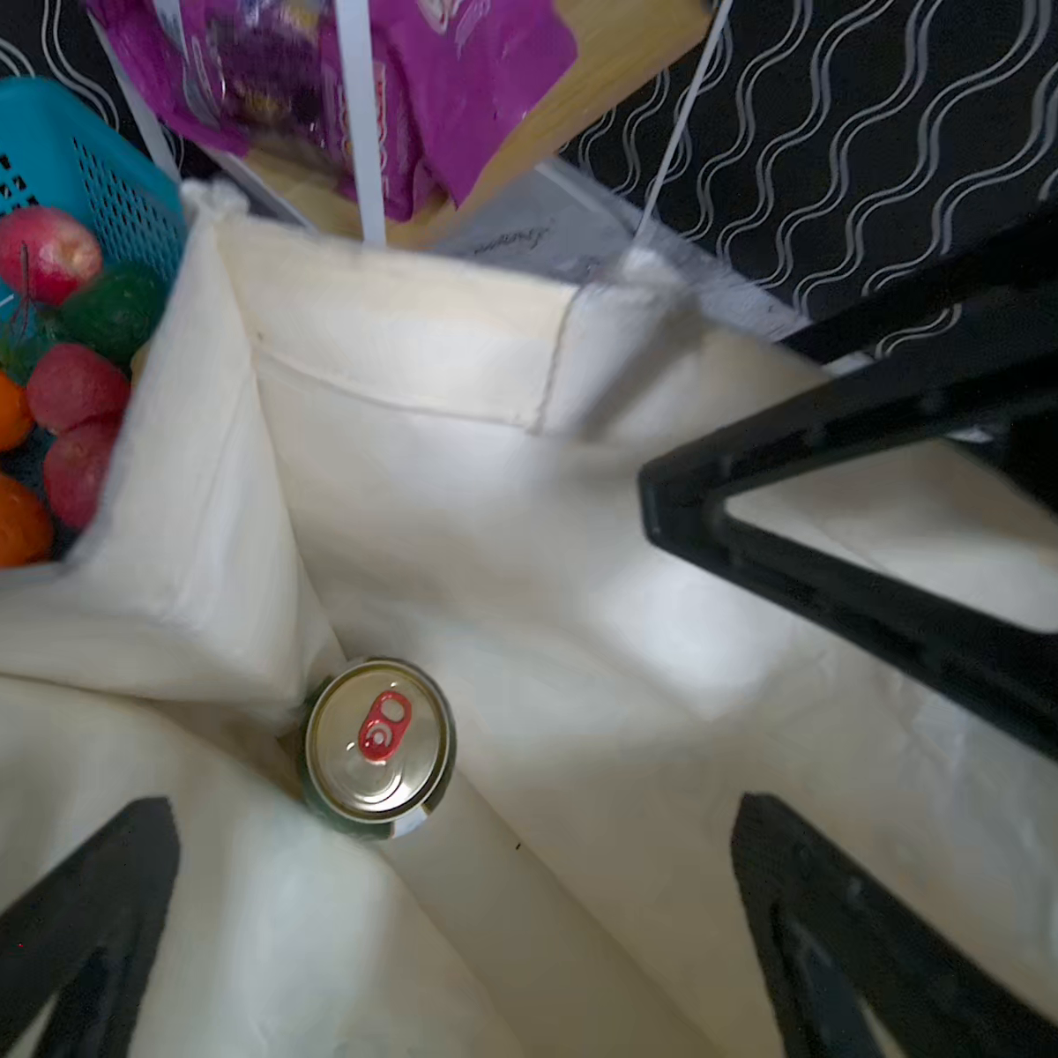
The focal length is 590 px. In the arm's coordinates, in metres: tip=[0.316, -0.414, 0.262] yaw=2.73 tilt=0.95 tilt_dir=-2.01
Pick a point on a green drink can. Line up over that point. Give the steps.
Green drink can: at (377, 755)
Where the gripper would land: (432, 831)
Gap right in the image: about -0.023 m
Gap up in the image: about 0.025 m
Image right, in the arm's axes = (cos(yaw), sin(yaw)) = (cos(2.73), sin(2.73)) = (-0.916, 0.400)
Image up, in the arm's axes = (-sin(yaw), cos(yaw)) = (-0.400, -0.916)
Move = gap right * image right + gap up * image up = -0.023 * (-0.916, 0.400) + 0.025 * (-0.400, -0.916) = (0.011, -0.032) m
Target = tip + move = (0.316, -0.414) + (0.011, -0.032) = (0.327, -0.446) m
Distance to move = sqrt(0.011^2 + (-0.032)^2) = 0.034 m
Lined up to begin with (within 0.02 m)? 0.034 >= 0.02, so no
